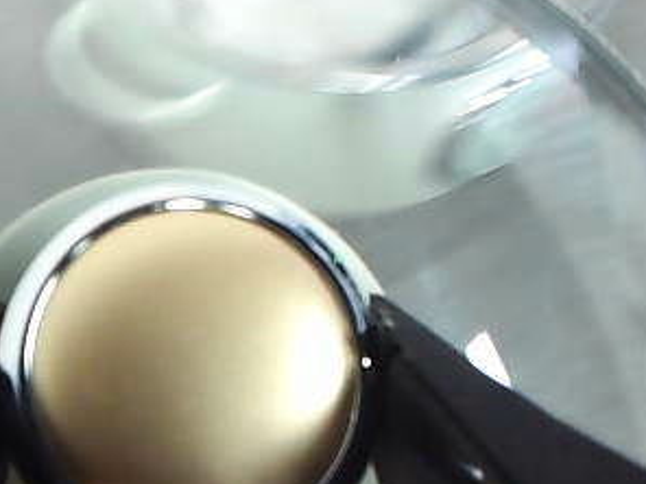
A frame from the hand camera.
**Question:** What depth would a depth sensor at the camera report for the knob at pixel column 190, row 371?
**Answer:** 4.2 inches

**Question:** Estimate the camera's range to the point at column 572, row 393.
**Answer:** 18.4 inches

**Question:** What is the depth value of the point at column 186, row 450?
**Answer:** 4.1 inches

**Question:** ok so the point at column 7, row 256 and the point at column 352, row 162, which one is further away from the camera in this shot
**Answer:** The point at column 352, row 162

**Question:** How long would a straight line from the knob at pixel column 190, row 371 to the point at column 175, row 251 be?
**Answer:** 0.5 inches

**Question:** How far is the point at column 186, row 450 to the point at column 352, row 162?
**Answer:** 13.0 inches

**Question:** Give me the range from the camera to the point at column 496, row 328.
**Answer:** 18.7 inches

